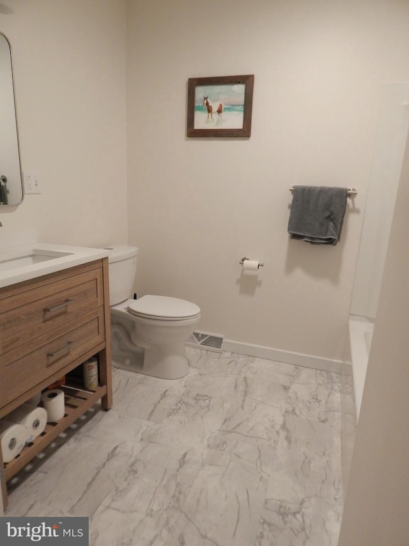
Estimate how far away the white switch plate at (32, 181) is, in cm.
191.6
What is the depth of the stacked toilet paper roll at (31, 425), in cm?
150.9
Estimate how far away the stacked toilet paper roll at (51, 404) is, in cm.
165.4
